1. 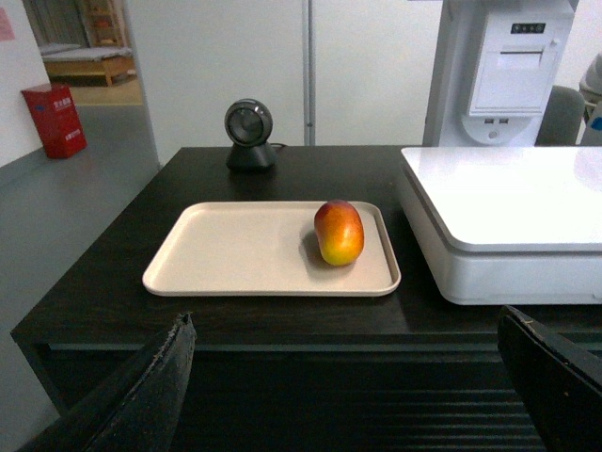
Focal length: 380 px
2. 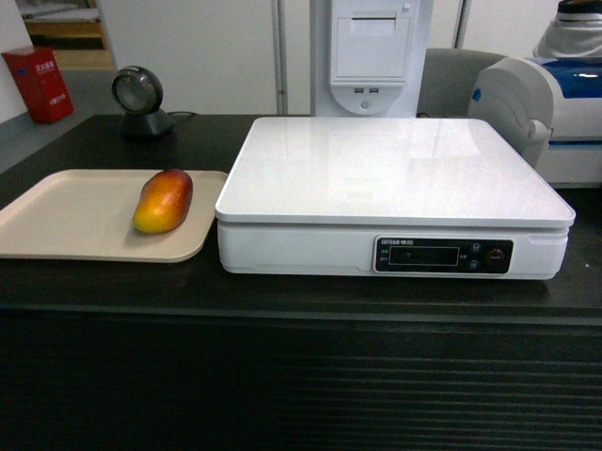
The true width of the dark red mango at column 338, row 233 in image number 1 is 58 mm.
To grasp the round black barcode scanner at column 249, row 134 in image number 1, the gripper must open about 81 mm.
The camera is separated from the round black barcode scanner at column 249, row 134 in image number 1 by 725 mm.
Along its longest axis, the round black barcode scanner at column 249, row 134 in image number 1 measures 133 mm.
